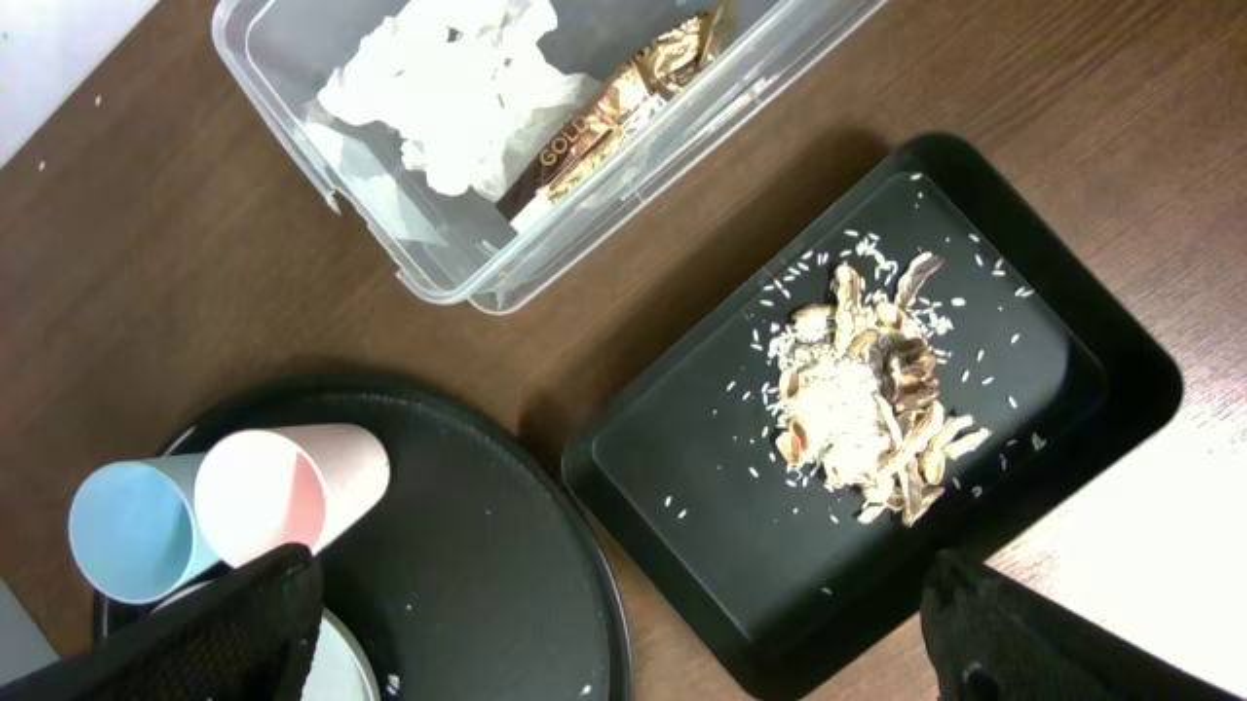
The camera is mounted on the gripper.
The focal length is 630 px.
the shallow black tray at 790,583 len (metres): 0.277
the shallow black tray at 790,583 breadth (metres): 0.189
depth reading for the shallow black tray at 790,583 (metres): 0.368
line length the gold-brown wrapper at 665,67 to the shallow black tray at 790,583 (metres): 0.299
the gold-brown wrapper at 665,67 distance from viewpoint (metres): 0.337
